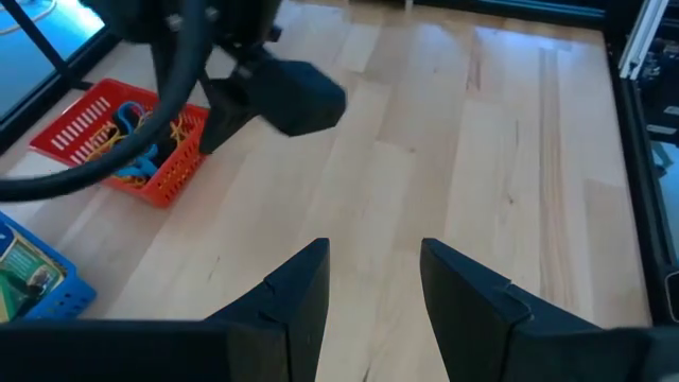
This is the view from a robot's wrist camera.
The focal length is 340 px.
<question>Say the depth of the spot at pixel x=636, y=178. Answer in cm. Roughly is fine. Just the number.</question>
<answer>38</answer>
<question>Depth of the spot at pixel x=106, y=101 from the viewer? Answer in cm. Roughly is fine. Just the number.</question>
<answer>40</answer>
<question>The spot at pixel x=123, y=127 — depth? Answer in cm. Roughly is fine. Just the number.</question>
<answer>38</answer>
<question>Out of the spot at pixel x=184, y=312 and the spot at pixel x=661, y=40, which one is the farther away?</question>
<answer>spot at pixel x=661, y=40</answer>
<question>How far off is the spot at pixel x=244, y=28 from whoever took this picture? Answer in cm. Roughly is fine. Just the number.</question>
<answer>20</answer>
